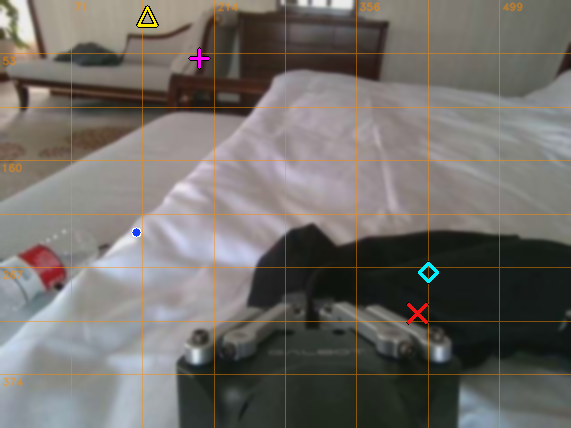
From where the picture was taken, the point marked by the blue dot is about 0.4 meters away.
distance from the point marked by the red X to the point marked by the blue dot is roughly 0.3 meters
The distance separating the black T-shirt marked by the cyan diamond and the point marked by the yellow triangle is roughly 3.8 meters.
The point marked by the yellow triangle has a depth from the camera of 3.2 meters.
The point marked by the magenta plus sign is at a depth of 2.7 meters.
